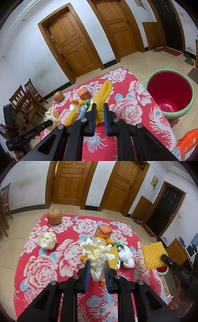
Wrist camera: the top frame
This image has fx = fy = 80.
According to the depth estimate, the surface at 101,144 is 0.16 m from the camera.
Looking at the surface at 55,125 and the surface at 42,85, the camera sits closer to the surface at 55,125.
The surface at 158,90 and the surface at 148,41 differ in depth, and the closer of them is the surface at 158,90.
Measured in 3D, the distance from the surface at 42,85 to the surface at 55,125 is 2.32 m.
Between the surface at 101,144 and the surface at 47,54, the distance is 2.06 m.
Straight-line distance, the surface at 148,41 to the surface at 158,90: 2.13 m.
